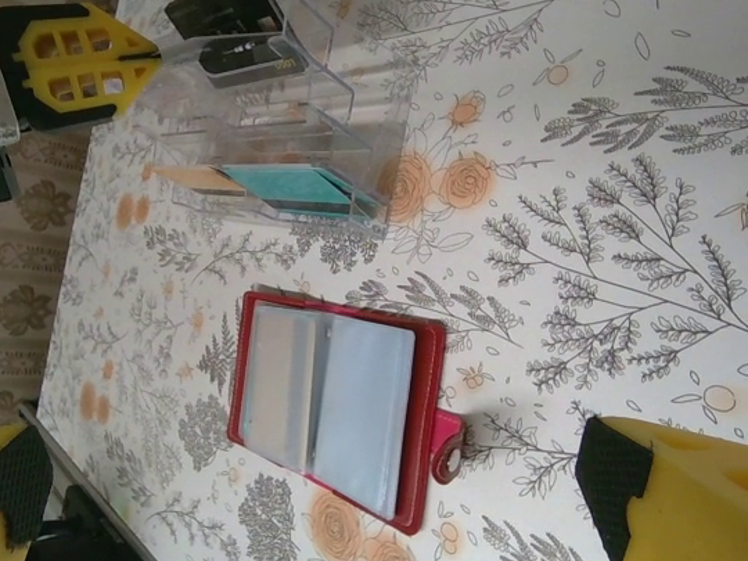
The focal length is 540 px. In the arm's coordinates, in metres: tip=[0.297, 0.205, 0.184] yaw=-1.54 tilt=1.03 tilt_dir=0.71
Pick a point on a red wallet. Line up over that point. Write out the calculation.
Red wallet: at (432, 431)
Where the gripper would land: (635, 415)
Error right in the image: about -0.091 m
Error up in the image: about -0.007 m
Image right, in the arm's axes = (cos(yaw), sin(yaw)) = (cos(-1.54), sin(-1.54)) = (0.031, -1.000)
Image up, in the arm's axes = (-sin(yaw), cos(yaw)) = (1.000, 0.031)
Move = error right * image right + error up * image up = -0.091 * (0.031, -1.000) + (-0.007) * (1.000, 0.031) = (-0.010, 0.091) m
Goal = tip + move = (0.297, 0.205) + (-0.010, 0.091) = (0.287, 0.296) m
Length of the move = sqrt((-0.010)^2 + 0.091^2) = 0.092 m
Lined up to begin with (within 0.02 m)? 0.092 >= 0.02, so no
